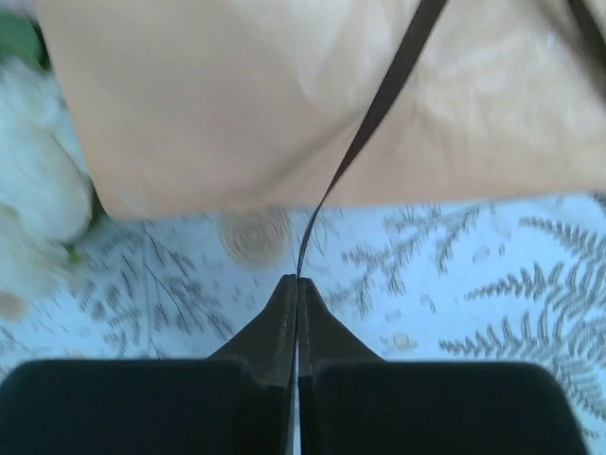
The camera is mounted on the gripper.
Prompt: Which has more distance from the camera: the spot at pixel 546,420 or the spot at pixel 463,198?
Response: The spot at pixel 463,198 is the more distant one.

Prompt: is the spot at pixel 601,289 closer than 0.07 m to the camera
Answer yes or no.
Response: no

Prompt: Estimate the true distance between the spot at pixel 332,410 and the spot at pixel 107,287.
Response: Somewhere around 0.241 m.

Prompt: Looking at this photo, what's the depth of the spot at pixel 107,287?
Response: About 0.241 m from the camera.

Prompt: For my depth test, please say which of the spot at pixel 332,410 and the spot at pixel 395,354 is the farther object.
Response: Looks like the spot at pixel 395,354.

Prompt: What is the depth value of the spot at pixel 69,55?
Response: It's roughly 0.142 m from the lens.

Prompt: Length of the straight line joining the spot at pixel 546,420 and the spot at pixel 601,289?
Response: approx 0.187 m

